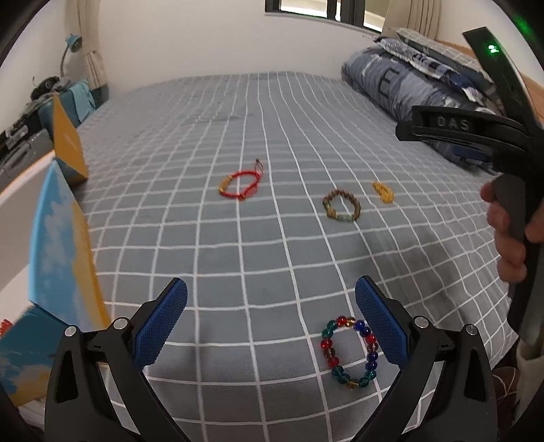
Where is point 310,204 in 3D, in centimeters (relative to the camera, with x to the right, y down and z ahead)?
(5.5, -2.6, 28.6)

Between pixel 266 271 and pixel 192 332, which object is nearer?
pixel 192 332

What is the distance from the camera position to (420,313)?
17.3cm

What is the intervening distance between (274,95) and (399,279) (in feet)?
2.745

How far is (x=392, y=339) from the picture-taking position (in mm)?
63

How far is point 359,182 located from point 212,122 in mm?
441

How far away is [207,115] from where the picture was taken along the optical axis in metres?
0.591

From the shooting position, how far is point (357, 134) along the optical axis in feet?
1.738

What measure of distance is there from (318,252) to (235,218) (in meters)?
0.111

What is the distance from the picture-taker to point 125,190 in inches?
11.76

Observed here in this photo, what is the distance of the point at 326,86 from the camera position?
876 mm

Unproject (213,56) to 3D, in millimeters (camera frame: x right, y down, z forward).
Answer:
(-308, -905, 833)

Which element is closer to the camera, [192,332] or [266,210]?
[192,332]

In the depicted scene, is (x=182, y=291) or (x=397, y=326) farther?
(x=182, y=291)

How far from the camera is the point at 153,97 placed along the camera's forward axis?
74.2 centimetres

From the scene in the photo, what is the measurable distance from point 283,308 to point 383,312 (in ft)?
0.405

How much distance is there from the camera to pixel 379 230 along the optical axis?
25.8cm
